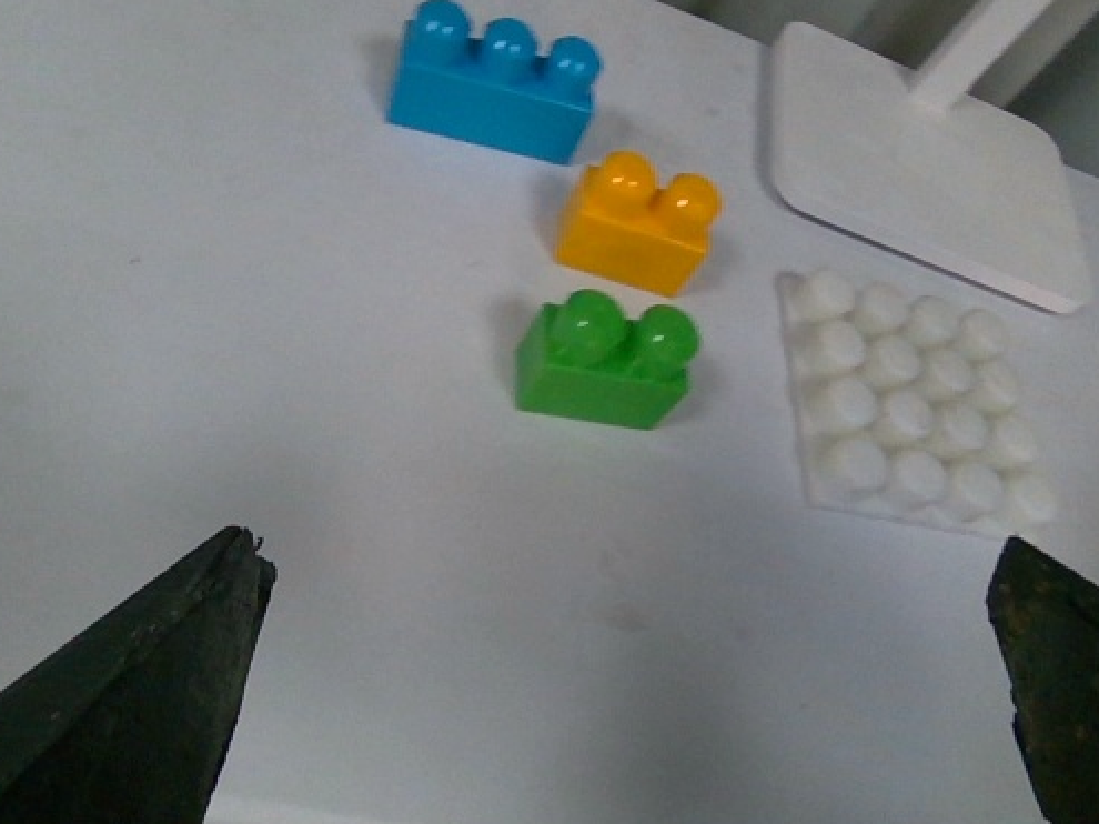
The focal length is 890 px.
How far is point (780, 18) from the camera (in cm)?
63.1
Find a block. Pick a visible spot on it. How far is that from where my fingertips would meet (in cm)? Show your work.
Where the fingertips would meet: pixel (623, 560), depth ≈ 10.2 cm
Block: pixel (487, 92), depth ≈ 41.6 cm
Ahead = object depth − fingertip depth = 41.6 − 10.2 = 31.4 cm
Right of the fingertips ≈ -3.2 cm
Down from the fingertips ≈ -16.3 cm
Straight-line distance = √(ahead² + right² + down²) = √(31.4² + (-3.2)² + (-16.3)²) = 35.5 cm
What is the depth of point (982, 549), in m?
0.421
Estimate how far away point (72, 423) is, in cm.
31.0
